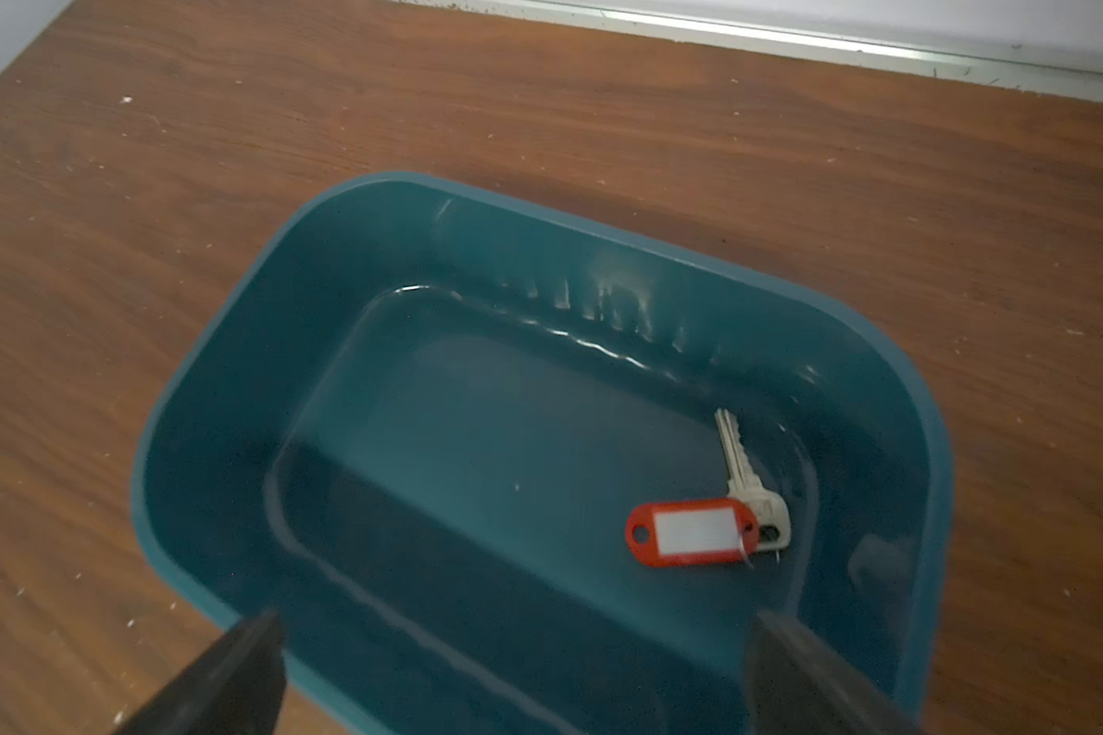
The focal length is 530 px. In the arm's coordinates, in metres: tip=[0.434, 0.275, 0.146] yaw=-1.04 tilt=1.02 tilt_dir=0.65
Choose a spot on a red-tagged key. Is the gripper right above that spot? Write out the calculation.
Red-tagged key: pixel (696, 530)
Where the gripper would land: (551, 672)
Error right in the image ≈ 0.058 m
Error up in the image ≈ 0.043 m
Image right, in the arm's axes = (cos(yaw), sin(yaw)) = (cos(-1.04), sin(-1.04)) = (0.506, -0.862)
Image up, in the arm's axes = (-sin(yaw), cos(yaw)) = (0.862, 0.506)
Move = error right * image right + error up * image up = 0.058 * (0.506, -0.862) + 0.043 * (0.862, 0.506) = (0.066, -0.028) m
New position = tip + move = (0.434, 0.275) + (0.066, -0.028) = (0.500, 0.247) m
Length of the move = sqrt(0.066^2 + (-0.028)^2) = 0.072 m
Lined up (within 0.02 m)? 0.072 >= 0.02, so no
